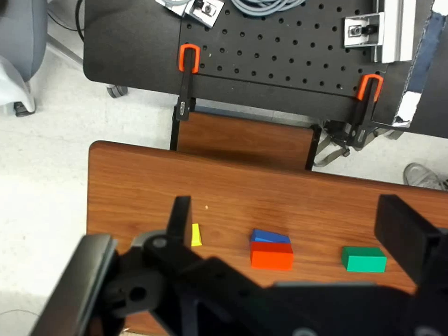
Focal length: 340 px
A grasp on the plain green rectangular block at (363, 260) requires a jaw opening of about 4 cm.
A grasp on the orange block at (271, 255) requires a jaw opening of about 4 cm.
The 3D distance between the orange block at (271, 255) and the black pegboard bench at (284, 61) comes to 29 cm.
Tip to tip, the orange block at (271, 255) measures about 7 cm.
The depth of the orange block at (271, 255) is 52 cm.
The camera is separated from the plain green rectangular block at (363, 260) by 54 cm.
